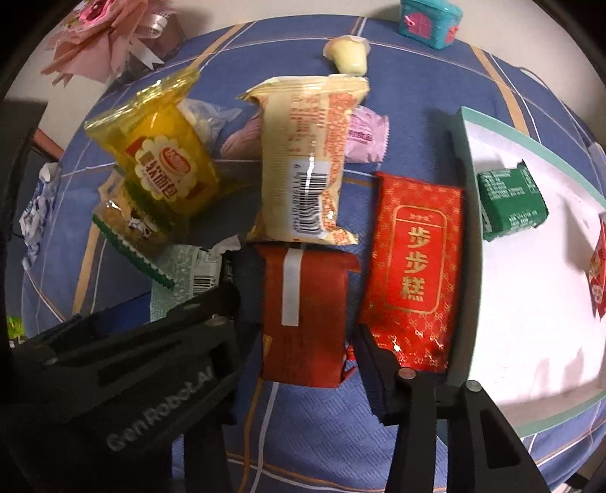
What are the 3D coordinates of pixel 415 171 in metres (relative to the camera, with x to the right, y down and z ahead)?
(0.077, -0.067, 0.142)

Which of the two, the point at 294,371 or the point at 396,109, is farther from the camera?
the point at 396,109

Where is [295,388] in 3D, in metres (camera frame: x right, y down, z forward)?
(-0.006, 0.071, 0.124)

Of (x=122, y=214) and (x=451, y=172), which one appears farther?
(x=451, y=172)

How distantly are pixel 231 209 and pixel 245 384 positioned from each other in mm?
117

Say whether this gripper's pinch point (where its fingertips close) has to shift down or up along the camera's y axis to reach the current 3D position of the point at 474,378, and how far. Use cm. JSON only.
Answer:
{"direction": "down", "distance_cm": 3.5}

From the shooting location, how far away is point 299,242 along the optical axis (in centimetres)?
12.5

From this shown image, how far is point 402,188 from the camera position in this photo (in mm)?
131

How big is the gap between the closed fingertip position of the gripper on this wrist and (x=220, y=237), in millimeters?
84

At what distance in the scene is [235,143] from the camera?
0.425 feet

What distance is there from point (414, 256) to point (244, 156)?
12.0 cm

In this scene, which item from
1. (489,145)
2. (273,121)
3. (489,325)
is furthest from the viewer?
(489,145)

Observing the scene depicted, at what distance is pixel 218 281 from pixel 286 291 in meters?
0.04

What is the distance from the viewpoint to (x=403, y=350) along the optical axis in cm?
11.8

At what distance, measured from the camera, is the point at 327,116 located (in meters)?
0.09

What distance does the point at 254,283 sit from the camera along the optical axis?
0.14 m

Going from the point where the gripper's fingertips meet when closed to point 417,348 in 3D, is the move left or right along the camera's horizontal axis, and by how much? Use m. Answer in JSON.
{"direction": "right", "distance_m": 0.061}

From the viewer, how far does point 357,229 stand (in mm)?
139

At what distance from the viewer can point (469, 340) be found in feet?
0.32

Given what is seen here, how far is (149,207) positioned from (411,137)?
18.7 centimetres

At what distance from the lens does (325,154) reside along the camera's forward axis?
0.317ft

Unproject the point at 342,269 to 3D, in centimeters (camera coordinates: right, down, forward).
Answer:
(1.7, 0.1, 11.1)

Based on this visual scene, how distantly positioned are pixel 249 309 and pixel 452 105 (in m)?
0.25

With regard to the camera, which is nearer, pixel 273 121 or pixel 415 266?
pixel 273 121

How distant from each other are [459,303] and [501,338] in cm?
4.8

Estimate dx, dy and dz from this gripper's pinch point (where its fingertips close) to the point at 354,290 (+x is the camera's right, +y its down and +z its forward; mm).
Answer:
(26, -23, 3)

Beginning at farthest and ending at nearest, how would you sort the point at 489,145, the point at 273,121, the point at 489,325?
the point at 489,145
the point at 489,325
the point at 273,121
